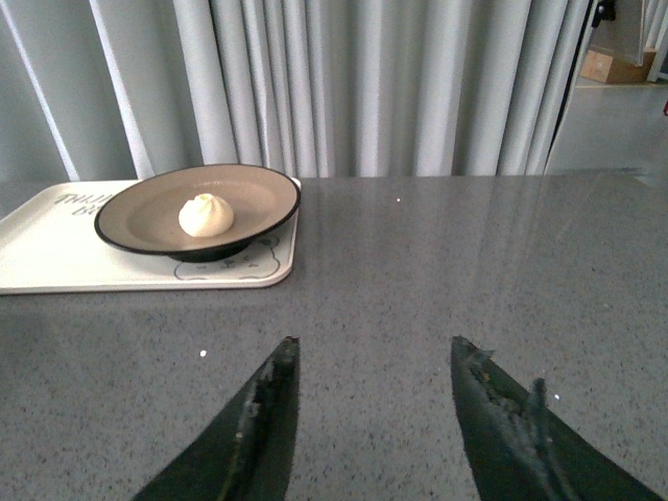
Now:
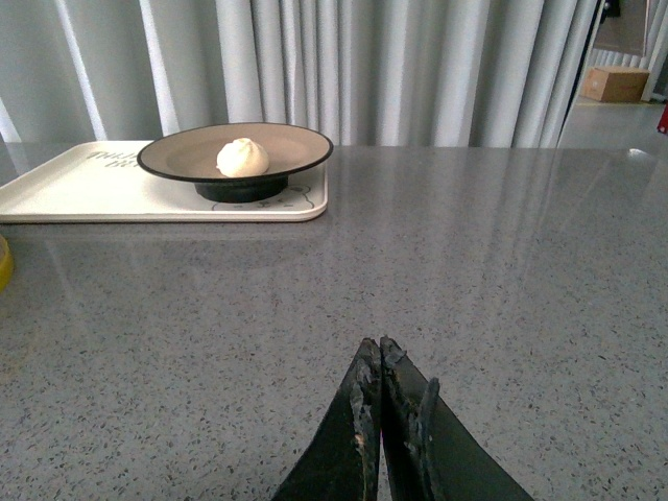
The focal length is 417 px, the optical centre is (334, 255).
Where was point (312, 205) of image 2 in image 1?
[278, 264]
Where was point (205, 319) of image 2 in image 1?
[148, 428]
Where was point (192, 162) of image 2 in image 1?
[155, 215]
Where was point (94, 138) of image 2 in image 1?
[66, 177]
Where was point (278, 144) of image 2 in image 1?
[246, 191]
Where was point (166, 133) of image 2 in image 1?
[138, 169]
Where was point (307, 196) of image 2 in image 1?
[274, 252]
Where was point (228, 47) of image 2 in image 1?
[195, 84]
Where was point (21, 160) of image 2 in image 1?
out of view
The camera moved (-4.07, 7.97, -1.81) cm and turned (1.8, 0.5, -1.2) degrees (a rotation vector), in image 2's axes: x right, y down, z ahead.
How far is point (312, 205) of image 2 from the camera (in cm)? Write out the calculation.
Match in image 1: (278, 264)
Lens distortion: small
Corrected for the turn = (278, 264) rotated by (-1.8, -0.5, 1.2) degrees = (274, 276)
Shift in y = 276 - 205 = 71 px
Pixels from centre = 276 - 255 = 21 px
Depth = (focal length × move down - pixels from centre × move ahead) / shift = (417 × 7.97 - 21 × (-1.81)) / 71 = (3323.49 - (-38.01)) / 71 = 3361.5 / 71 = 47.3 cm
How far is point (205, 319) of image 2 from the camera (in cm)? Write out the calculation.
Match in image 1: (148, 428)
Lens distortion: small
Corrected for the turn = (148, 428) rotated by (-1.8, -0.5, 1.2) degrees = (137, 440)
Shift in y = 440 - 319 = 121 px
Pixels from centre = 440 - 255 = 185 px
Depth = (focal length × move down - pixels from centre × move ahead) / shift = (417 × 7.97 - 185 × (-1.81)) / 121 = (3323.49 - (-334.85)) / 121 = 3658.34 / 121 = 30.2 cm
